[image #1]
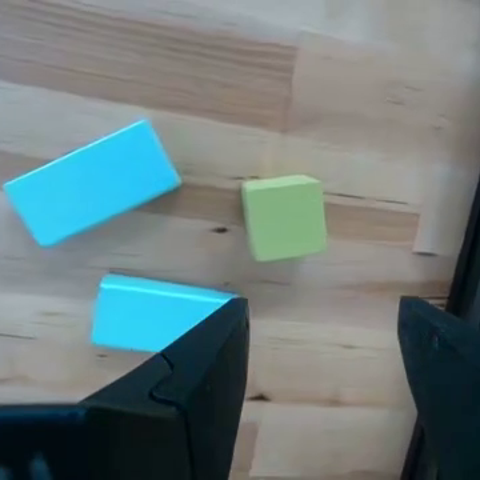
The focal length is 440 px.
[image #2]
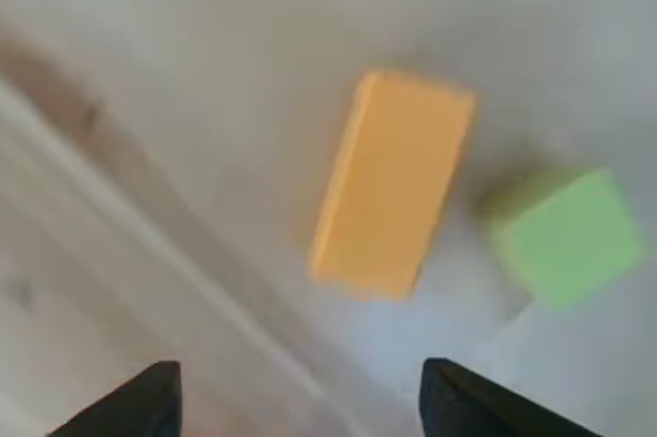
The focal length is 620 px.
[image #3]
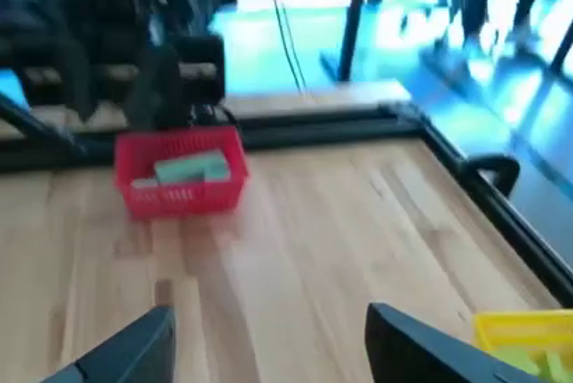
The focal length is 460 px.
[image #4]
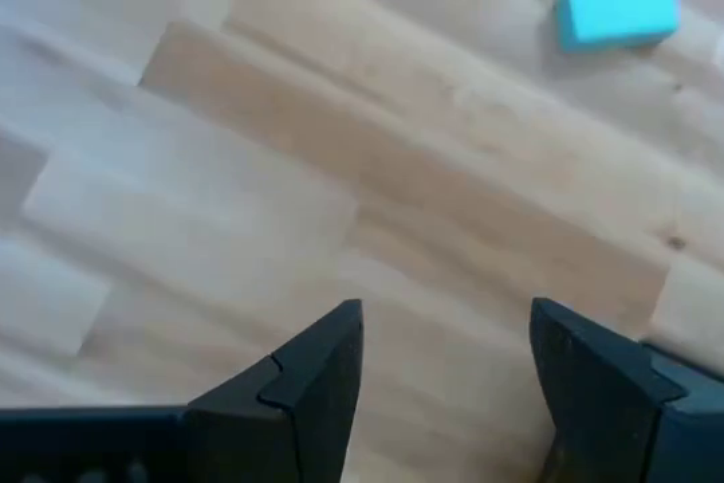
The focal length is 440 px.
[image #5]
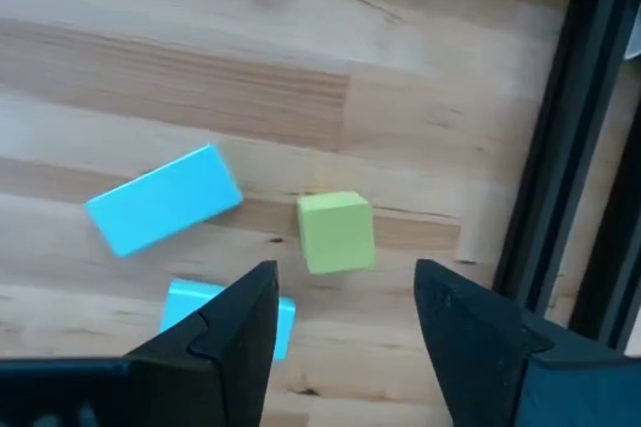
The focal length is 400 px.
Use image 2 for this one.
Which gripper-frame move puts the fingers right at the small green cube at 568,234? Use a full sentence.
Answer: Seen from the gripper's frame, the fingertips reach the small green cube at 568,234 by moving 8.0 centimeters right, 0.9 centimeters up and 7.3 centimeters forward.
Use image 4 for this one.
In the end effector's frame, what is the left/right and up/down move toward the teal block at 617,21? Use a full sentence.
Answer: In the wrist camera view, aligning the jaws with the teal block at 617,21 takes a move of 9.7 centimeters right and 8.5 centimeters up.
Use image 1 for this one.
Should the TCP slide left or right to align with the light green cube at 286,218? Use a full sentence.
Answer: To line up with the light green cube at 286,218, the gripper must shift left.
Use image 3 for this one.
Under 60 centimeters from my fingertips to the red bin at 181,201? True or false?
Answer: true
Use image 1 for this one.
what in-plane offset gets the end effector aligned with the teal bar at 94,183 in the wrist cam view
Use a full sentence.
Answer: Lining the jaws up with the teal bar at 94,183 requires a translation of 8.9 centimeters left and 1.7 centimeters up.
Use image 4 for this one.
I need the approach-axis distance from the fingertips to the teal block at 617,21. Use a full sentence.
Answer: The teal block at 617,21 lies ahead of the gripper tips, along the gripper axis, by 15.8 centimeters.
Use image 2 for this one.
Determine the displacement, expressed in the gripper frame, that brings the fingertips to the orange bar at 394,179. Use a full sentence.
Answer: For the tool tip to get to the orange bar at 394,179, move it 2.8 centimeters right, 2.5 centimeters up and 7.3 centimeters forward.
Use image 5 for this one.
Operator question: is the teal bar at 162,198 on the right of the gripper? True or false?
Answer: false
